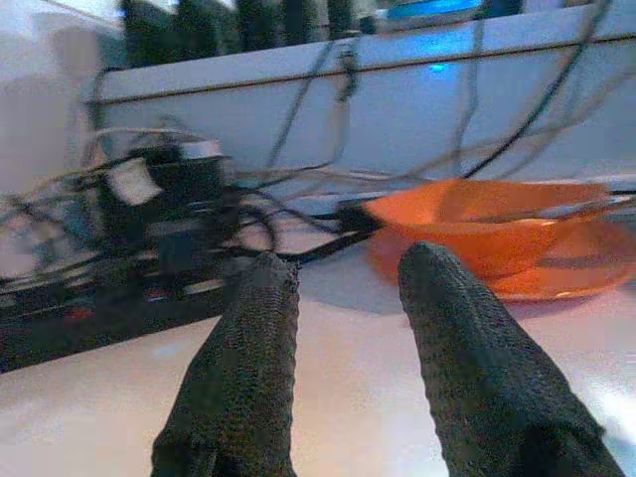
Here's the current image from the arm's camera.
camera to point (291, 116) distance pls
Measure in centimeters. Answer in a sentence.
Point (291, 116) lies at roughly 52.9 centimeters from the camera.
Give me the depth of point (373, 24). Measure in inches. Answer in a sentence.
The z-distance from the camera to point (373, 24) is 18.6 inches.
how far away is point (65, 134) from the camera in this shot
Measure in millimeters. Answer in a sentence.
Point (65, 134) appears at a camera distance of 529 millimeters.
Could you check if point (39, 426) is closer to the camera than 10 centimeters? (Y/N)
N
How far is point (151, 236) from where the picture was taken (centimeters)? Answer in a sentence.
Looking through the camera, point (151, 236) is about 28.9 centimeters away.
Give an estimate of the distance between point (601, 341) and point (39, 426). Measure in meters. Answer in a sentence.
The distance from point (601, 341) to point (39, 426) is 0.318 meters.
